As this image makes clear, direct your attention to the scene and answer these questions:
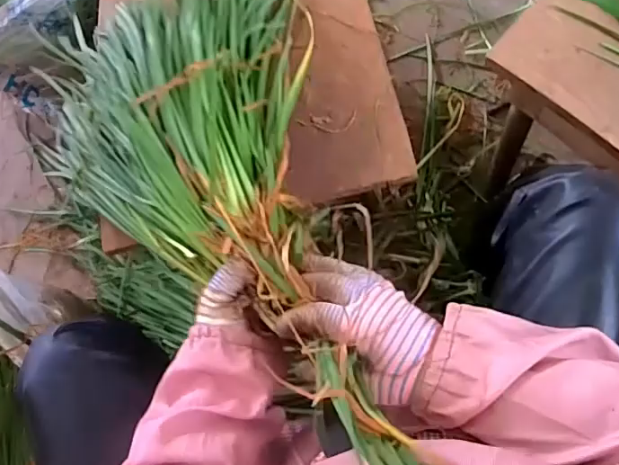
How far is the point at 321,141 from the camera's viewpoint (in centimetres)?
57.9

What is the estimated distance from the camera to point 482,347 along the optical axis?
1.203ft

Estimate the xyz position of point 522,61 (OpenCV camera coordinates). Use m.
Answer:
(0.217, -0.179, 0.521)

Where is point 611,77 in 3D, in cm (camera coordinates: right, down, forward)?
(31.4, -16.7, 50.2)

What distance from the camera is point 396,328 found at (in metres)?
0.383

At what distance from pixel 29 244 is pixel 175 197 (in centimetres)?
73.4

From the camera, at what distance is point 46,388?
450mm

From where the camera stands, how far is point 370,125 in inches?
22.72

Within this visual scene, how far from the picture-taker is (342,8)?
2.041 ft

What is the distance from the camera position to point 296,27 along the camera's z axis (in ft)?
1.984

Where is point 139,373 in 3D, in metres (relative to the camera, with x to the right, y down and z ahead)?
(-0.167, 0.136, 0.510)

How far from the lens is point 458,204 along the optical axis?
89.9 centimetres

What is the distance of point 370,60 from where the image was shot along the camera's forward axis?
1.994 feet
